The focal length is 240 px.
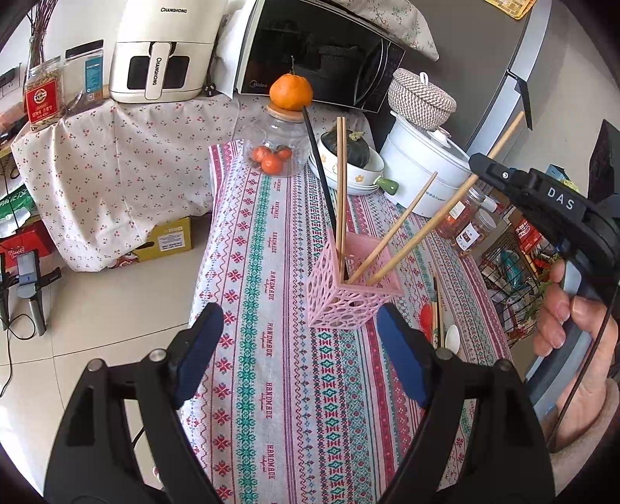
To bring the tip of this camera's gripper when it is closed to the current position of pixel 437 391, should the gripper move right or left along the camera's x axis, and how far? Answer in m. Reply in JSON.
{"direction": "right", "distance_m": 0.043}

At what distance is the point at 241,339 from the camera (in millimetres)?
239

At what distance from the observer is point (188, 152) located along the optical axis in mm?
485

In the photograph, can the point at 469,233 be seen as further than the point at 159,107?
Yes

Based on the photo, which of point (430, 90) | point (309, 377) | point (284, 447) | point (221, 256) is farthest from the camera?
point (430, 90)

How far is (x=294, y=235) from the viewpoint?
36.0 cm

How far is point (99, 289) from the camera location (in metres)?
0.463

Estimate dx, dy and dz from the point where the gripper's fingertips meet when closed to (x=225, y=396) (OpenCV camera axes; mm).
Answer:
(-73, 115, 62)

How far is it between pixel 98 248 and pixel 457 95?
1.081 m

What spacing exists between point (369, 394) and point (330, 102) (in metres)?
0.619

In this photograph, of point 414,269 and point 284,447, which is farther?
point 414,269

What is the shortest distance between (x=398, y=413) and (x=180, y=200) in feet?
2.084

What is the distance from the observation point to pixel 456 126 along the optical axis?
0.571 metres

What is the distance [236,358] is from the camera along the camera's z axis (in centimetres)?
22.3

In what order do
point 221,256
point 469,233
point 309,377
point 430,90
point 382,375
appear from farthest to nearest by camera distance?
1. point 469,233
2. point 430,90
3. point 221,256
4. point 382,375
5. point 309,377

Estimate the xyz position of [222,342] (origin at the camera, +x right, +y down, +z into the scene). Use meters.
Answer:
(-0.082, 0.105, 0.230)

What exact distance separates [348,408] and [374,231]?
0.311 m

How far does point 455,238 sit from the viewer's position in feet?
1.560

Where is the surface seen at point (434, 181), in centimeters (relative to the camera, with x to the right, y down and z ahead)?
(28.1, -13.0, 42.9)

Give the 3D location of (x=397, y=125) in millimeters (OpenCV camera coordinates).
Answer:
(217, -264, 450)

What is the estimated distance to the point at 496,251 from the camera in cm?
55.7

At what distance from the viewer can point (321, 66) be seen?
17.35 inches

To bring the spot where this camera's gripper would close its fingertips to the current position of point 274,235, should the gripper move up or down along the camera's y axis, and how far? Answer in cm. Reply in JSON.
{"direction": "up", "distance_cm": 4.8}

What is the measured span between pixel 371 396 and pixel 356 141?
17.09 inches

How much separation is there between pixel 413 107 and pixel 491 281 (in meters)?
0.533

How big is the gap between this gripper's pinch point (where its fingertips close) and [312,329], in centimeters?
15.9

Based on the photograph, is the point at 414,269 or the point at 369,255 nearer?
the point at 369,255
